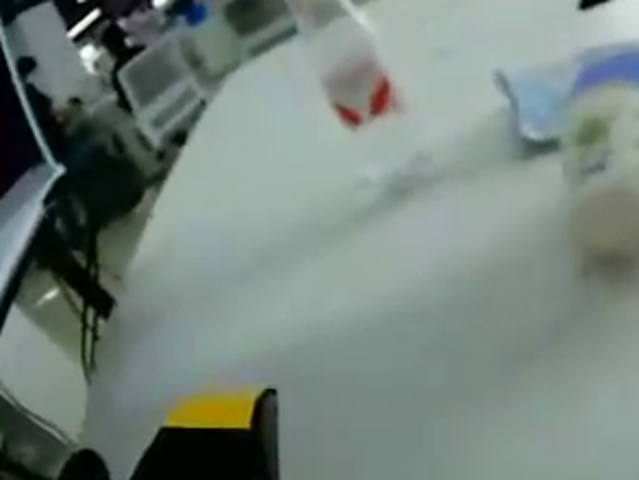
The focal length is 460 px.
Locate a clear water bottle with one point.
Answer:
(344, 66)

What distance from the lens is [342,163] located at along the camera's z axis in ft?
1.457

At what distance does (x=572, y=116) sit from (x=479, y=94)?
0.211 metres

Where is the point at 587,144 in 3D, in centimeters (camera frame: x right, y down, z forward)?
(13.2, -4.7, 19.8)

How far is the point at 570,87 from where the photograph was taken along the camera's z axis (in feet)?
1.051

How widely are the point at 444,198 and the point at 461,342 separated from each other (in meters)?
0.126

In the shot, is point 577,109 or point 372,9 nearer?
point 577,109

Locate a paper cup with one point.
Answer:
(624, 163)

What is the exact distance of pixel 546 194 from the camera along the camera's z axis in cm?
27.1

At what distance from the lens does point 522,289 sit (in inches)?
9.14

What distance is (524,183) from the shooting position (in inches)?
11.42

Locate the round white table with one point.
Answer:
[429,311]

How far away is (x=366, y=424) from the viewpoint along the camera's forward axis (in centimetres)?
22.9

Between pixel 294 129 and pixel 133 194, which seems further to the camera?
pixel 133 194

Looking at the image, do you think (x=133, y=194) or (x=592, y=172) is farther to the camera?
(x=133, y=194)

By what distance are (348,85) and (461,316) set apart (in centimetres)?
17.4

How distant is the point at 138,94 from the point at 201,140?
2168 millimetres

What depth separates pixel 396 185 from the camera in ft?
1.196

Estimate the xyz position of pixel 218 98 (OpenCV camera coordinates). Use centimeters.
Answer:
(-23.8, -29.9, 98.3)

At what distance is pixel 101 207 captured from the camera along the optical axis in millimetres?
3563
